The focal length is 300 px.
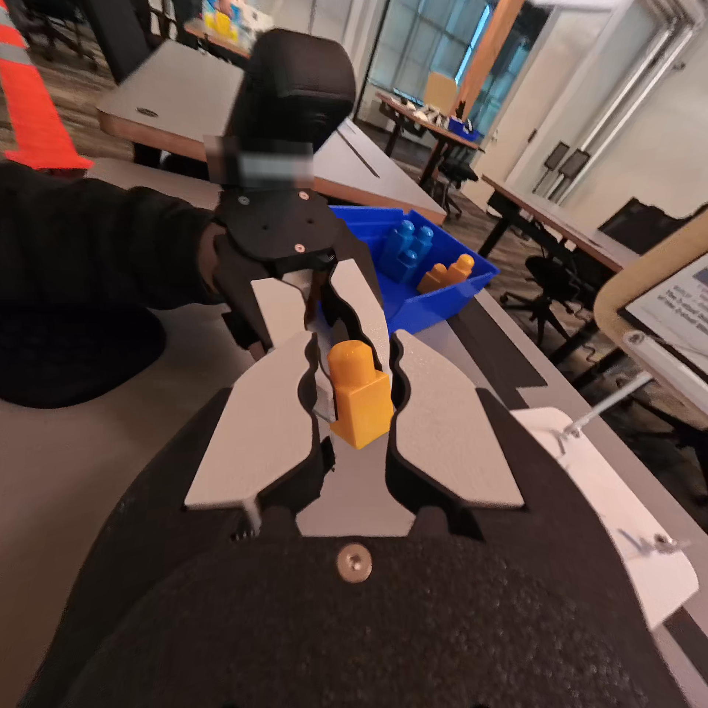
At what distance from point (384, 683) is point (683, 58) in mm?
6001

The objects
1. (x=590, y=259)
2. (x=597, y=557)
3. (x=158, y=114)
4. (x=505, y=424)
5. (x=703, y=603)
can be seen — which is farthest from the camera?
(x=590, y=259)

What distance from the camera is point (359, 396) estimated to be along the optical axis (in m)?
0.166

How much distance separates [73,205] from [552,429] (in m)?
0.568

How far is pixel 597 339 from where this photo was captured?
2.755 meters

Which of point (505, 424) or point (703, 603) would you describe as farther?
point (703, 603)

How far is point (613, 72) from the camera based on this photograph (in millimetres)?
3741

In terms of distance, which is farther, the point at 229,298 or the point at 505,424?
the point at 229,298

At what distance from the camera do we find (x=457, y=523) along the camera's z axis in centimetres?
6.4

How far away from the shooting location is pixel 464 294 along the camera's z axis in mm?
469

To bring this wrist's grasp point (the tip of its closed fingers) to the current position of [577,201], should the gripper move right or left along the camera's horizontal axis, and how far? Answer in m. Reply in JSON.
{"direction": "right", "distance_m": 3.206}

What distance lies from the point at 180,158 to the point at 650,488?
0.982m

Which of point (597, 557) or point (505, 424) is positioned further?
point (505, 424)

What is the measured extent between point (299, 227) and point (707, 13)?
5.843 m

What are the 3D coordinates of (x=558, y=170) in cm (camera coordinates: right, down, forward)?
(287.5, -258.4, 417.6)

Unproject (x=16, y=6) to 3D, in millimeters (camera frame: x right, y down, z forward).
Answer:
(-2862, -2944, 2519)

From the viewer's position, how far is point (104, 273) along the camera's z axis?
0.234 metres

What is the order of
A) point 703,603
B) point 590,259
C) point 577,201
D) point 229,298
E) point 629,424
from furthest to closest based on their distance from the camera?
point 577,201, point 629,424, point 590,259, point 703,603, point 229,298

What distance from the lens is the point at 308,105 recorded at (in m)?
0.122

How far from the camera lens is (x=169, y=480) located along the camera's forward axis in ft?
0.218

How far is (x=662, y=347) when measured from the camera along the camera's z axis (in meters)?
0.286

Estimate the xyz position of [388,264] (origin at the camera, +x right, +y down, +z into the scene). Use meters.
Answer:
(0.064, -0.170, 0.561)

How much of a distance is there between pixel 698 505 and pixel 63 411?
2.537 meters

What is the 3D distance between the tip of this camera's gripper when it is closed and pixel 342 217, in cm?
37.8

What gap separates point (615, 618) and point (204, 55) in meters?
1.829

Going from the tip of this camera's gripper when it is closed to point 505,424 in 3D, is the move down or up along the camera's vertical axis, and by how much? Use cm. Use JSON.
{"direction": "down", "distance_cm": 2.8}

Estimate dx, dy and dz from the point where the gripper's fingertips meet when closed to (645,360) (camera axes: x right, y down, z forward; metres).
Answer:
(0.284, 0.015, 0.146)
